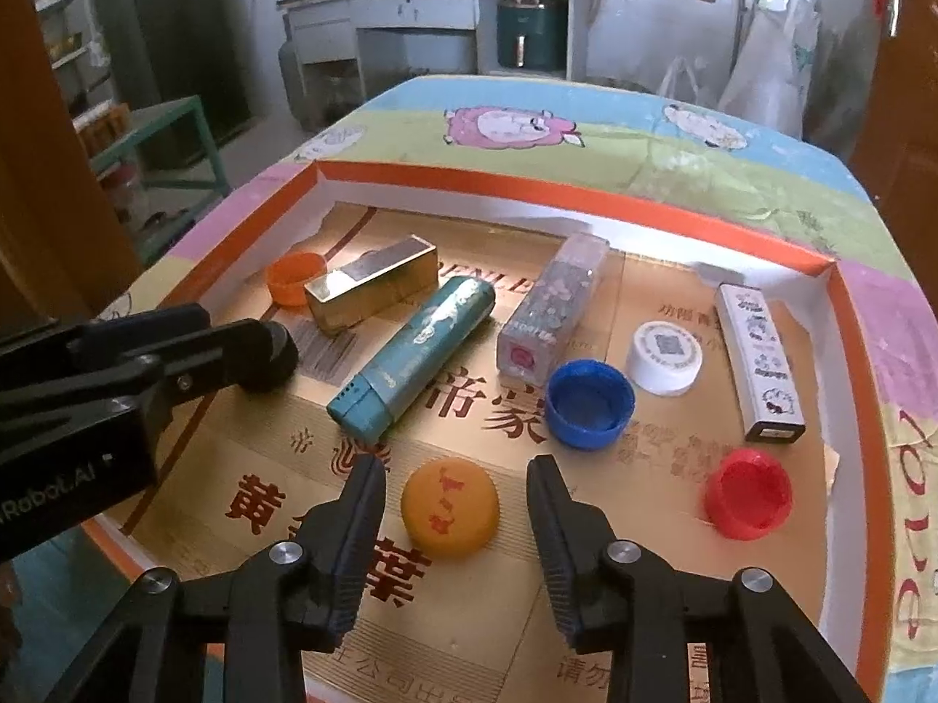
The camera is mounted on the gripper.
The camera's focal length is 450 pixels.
[request] To check whether a tray fits between them, you run a ruler from the blue cap at (590, 398) toward the red cap at (748, 490). Which way in the picture does it point, left or right?
[reply] Right.
[request] Seen from behind a backlit sign showing this photo, does the red cap at (748, 490) appear to the left or right of the blue cap at (590, 398)?
[reply] Left.
[request] Using screen coordinates where y increases downward, is the dy needed to move a cursor from the red cap at (748, 490) to the white cap at (663, 362) positive or negative?
[reply] Negative.
[request] Moving sideways, through which edge could the white cap at (663, 362) leave the frame only after the longer trip: left or right?
[reply] Left.
[request] Suppose the image is mirrored top-to-bottom; is the white cap at (663, 362) then positioned lower in it than the red cap at (748, 490)?
[reply] Yes.
